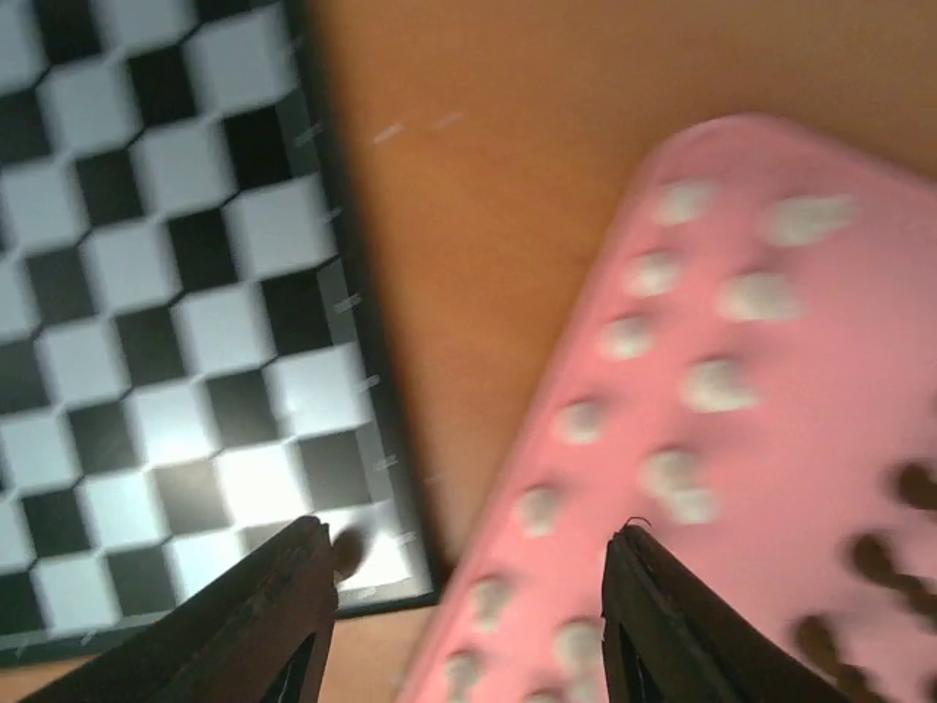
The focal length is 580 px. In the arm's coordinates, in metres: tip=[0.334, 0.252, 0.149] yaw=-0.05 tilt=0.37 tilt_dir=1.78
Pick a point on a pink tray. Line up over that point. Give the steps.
Pink tray: pixel (844, 374)
Where the gripper would land: (511, 403)
Offset right in the picture ≈ 0.125 m
Offset up in the picture ≈ 0.015 m
Picture right, in the arm's axes = (cos(yaw), sin(yaw)) = (cos(-0.05), sin(-0.05)) = (0.999, -0.050)
Picture up, in the arm's axes = (-sin(yaw), cos(yaw)) = (0.050, 0.999)
Move = offset right · picture right + offset up · picture up = 0.125 · (0.999, -0.050) + 0.015 · (0.050, 0.999) = (0.126, 0.009) m
New position = tip + move = (0.334, 0.252) + (0.126, 0.009) = (0.460, 0.261) m
Distance to move = √(0.126² + 0.009²) = 0.126 m
Already lined up (within 0.02 m)? 0.126 ≥ 0.02, so no
